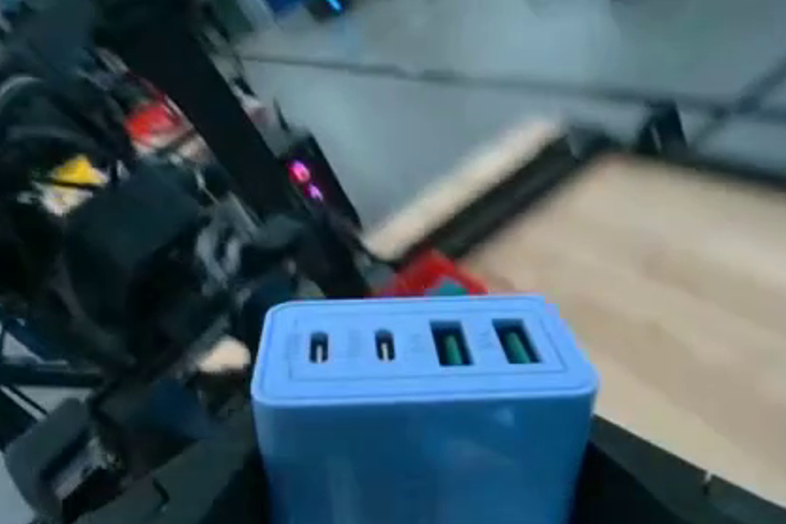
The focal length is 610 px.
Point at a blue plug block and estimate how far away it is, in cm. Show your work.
Position in the image: (425, 393)
Opposite edges: (270, 480), (577, 472)
Size in the image = sqrt((577 - 270)^2 + (480 - 472)^2) = 307 px
Physical size ≈ 4.3 cm
Distance from the camera = focal length * physical size / size in the image = 610 * 4.3 / 307 = 8.5 cm
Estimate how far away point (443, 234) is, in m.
0.769
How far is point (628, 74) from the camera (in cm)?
269.1
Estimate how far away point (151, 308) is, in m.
0.275
